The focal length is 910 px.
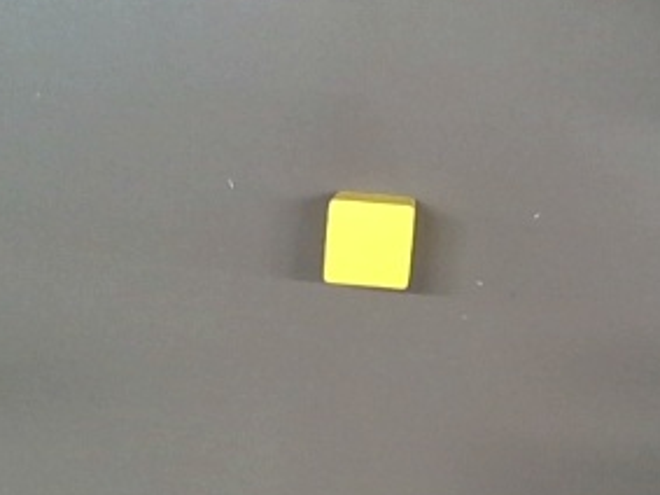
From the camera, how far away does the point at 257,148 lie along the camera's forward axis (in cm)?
56.9

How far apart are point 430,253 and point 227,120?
0.150 meters

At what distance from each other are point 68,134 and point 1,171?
0.050 m

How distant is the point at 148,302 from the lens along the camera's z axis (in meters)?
0.592

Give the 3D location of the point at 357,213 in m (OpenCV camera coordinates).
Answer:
(0.017, -0.019, 0.520)

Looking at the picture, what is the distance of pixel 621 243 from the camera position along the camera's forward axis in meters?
0.554

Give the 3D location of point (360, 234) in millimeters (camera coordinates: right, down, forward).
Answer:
(18, -7, 521)

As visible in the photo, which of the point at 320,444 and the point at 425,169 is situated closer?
the point at 425,169

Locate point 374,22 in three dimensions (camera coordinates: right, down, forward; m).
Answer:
(0.028, -0.136, 0.549)

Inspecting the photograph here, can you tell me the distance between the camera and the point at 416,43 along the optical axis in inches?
21.59

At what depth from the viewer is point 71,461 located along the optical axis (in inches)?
24.21

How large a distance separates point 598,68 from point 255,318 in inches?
10.44

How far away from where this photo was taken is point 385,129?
1.833 feet

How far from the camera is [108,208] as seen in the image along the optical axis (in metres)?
0.585

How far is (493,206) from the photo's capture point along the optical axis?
22.01 inches

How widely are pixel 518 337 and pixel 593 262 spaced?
2.64 inches

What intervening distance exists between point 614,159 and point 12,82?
37.5 cm

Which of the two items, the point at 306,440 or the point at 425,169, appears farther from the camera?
the point at 306,440

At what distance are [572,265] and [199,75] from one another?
0.852ft

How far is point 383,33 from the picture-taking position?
55.0cm
